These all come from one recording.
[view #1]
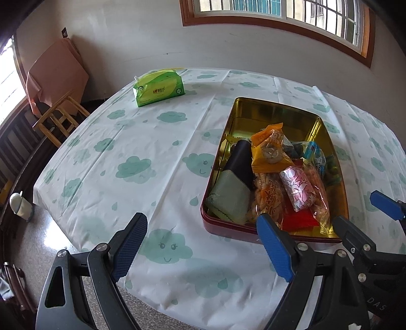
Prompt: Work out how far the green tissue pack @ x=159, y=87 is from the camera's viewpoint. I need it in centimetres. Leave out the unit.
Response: 35.1

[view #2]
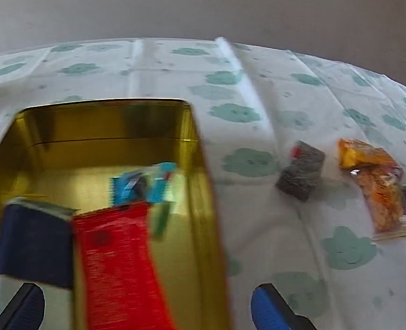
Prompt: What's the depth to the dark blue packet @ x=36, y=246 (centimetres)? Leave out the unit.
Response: 16.5

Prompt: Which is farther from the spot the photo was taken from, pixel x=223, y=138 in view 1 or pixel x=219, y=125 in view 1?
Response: pixel x=219, y=125 in view 1

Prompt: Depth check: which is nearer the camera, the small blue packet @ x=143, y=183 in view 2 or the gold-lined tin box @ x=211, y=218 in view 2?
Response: gold-lined tin box

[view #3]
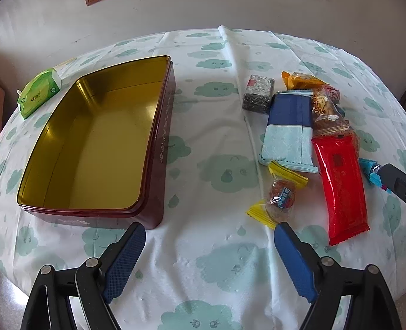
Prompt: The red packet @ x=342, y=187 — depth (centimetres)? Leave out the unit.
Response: 13.9

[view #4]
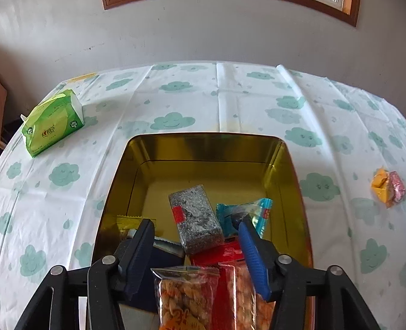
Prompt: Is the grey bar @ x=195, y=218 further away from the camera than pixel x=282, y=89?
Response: No

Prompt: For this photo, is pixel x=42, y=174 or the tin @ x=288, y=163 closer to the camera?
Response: tin @ x=288, y=163

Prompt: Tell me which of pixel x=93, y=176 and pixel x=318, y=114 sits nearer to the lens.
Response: pixel x=93, y=176

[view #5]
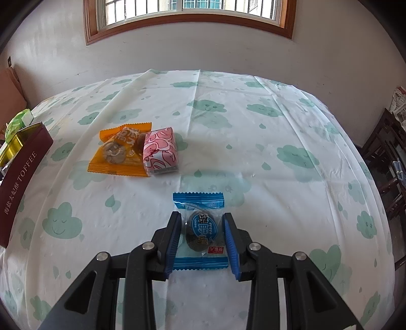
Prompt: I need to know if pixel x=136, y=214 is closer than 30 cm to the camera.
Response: Yes

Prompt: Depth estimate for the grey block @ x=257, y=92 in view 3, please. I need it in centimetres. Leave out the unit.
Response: 21.2

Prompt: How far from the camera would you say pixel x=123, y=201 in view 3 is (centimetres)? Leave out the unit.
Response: 17.2

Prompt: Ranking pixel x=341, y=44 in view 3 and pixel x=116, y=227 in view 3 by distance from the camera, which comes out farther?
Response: pixel x=341, y=44 in view 3

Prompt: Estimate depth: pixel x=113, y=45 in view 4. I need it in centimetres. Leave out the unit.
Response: 92.1

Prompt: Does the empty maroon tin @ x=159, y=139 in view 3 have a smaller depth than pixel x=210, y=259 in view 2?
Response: Yes

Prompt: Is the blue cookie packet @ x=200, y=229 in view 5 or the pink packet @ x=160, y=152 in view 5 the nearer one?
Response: blue cookie packet

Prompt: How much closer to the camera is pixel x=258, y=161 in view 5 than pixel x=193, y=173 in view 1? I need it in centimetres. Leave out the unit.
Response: 5.8

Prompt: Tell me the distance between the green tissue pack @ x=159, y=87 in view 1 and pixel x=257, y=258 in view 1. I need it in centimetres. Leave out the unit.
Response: 41.2

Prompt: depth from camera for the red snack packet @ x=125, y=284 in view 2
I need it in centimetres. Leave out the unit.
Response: 16.9

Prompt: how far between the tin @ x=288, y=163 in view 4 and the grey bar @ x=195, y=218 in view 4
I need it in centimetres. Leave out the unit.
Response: 10.7

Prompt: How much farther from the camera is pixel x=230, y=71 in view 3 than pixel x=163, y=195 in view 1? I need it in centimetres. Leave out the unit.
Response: 7.9

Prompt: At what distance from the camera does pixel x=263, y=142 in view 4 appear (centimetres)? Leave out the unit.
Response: 19.9

